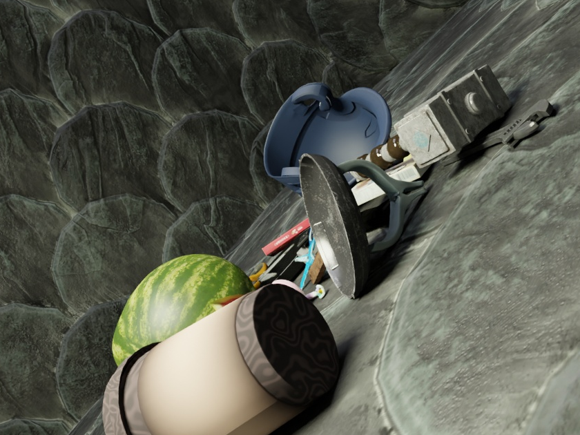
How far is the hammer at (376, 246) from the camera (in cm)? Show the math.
Edges: (294, 260), (406, 217)
True span across the view ≈ 21.0 cm
Apparent span = √((406 - 294)² + (260 - 217)²) = 120 px
Focal length ≈ 630 px
Depth = focal length × true span / apparent span = 630 × 21.0 / 120 = 110.2 cm
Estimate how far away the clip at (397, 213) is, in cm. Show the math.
Edges: (354, 159), (390, 247)
True span across the view ≈ 13.4 cm
Apparent span = √((390 - 354)² + (247 - 159)²) = 95 px
Depth = focal length × true span / apparent span = 630 × 13.4 / 95 = 88.9 cm
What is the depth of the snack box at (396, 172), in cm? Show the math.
Edges: (357, 204), (425, 170)
True span across the view ≈ 12.9 cm
Apparent span = √((425 - 357)² + (204 - 170)²) = 76 px
Depth = focal length × true span / apparent span = 630 × 12.9 / 76 = 106.9 cm
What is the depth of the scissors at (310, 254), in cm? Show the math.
Edges: (310, 227), (320, 280)
True span across the view ≈ 9.6 cm
Apparent span = √((320 - 310)² + (280 - 227)²) = 54 px
Depth = focal length × true span / apparent span = 630 × 9.6 / 54 = 112.0 cm
